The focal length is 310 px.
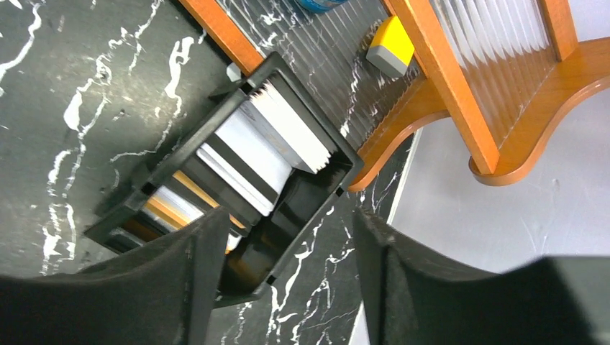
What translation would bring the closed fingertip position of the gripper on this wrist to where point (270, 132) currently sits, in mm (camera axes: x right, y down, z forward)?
(-20, -53, 106)

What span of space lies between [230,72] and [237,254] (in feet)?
0.533

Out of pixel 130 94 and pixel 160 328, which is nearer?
pixel 160 328

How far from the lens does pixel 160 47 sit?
0.808 ft

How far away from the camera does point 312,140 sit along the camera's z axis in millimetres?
260

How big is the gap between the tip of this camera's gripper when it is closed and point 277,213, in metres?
0.138

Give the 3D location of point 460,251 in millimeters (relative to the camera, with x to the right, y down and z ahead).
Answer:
(178, 88, 356)

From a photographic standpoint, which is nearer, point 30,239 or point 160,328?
point 160,328

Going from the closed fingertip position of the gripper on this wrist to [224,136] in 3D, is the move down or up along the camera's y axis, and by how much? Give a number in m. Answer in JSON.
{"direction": "up", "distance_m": 0.050}

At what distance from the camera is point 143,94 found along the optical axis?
24.6 centimetres

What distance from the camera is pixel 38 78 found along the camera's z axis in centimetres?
21.3

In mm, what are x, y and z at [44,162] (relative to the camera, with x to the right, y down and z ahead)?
(-188, -9, 222)

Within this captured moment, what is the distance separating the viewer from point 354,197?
0.371 m

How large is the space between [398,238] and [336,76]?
0.262 m

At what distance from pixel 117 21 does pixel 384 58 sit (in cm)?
23.8

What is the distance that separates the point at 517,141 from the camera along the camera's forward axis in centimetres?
22.9

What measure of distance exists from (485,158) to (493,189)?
0.503ft

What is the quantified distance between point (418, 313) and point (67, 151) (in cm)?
26.1

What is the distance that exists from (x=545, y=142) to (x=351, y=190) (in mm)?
166

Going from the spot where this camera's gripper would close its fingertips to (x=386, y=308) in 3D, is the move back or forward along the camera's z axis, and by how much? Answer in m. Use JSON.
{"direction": "back", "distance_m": 0.057}

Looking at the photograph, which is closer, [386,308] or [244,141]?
[386,308]

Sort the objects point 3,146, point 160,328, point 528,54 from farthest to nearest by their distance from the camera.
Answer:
1. point 528,54
2. point 3,146
3. point 160,328

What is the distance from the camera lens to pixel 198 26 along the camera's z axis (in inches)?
10.16

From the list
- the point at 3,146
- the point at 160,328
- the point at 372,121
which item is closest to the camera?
the point at 160,328

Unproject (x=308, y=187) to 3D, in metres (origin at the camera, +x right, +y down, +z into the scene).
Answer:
(0.002, 0.010, 0.281)

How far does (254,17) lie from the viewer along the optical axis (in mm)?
277

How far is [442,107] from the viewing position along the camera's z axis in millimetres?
316
